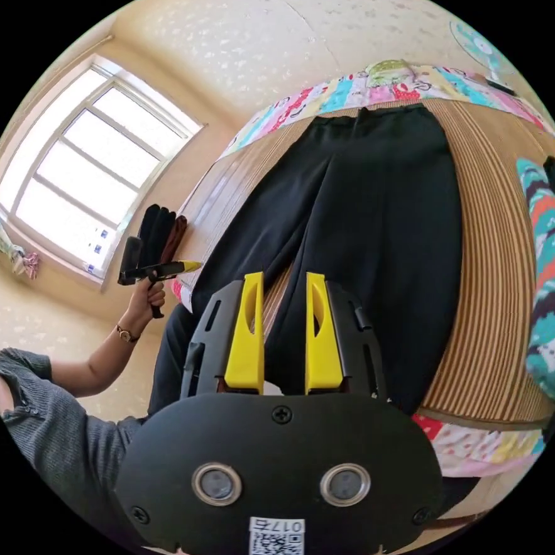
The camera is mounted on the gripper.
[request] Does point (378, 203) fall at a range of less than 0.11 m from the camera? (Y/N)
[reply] N
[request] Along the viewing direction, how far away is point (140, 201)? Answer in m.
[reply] 1.117 m
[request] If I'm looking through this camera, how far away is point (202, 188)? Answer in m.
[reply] 0.906 m
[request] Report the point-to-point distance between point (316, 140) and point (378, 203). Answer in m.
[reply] 0.327 m
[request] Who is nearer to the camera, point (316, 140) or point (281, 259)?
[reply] Point (281, 259)
